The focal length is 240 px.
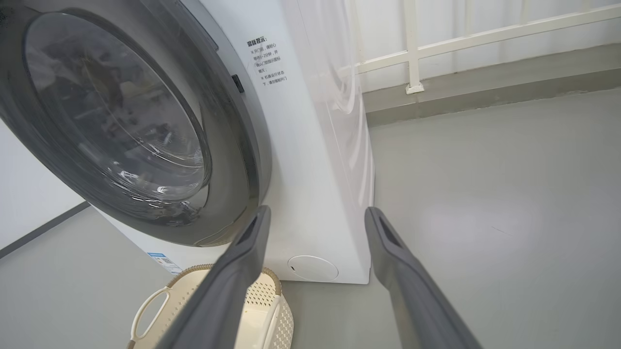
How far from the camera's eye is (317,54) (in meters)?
0.29

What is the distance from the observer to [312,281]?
0.52m

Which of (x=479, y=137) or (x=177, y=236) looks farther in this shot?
(x=479, y=137)

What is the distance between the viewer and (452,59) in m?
1.02

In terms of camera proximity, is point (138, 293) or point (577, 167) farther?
point (138, 293)

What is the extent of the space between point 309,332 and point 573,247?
53.4 centimetres

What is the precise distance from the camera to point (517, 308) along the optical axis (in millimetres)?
385

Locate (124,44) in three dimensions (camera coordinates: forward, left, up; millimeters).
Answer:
(248, 201, 142)

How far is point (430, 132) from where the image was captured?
0.89 m

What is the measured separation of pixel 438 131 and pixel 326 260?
0.70 meters

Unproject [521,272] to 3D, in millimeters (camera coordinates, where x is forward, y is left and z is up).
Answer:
(426, -394, -181)

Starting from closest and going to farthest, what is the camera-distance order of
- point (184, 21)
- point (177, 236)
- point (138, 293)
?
point (184, 21), point (177, 236), point (138, 293)

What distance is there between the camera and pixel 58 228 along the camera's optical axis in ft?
4.22

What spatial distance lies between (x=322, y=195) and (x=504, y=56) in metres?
1.15

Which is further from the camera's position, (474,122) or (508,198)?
(474,122)

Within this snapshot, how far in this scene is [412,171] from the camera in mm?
748

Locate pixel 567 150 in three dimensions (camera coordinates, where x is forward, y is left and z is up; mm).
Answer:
(616, -704, 69)

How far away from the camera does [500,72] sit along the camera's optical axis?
0.94 meters

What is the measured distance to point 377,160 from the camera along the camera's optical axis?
2.785 ft

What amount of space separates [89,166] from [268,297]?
42.9 cm

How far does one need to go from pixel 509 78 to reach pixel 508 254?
76.5cm

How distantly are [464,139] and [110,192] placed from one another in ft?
3.20

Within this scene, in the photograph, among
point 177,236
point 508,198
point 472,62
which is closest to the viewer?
point 177,236
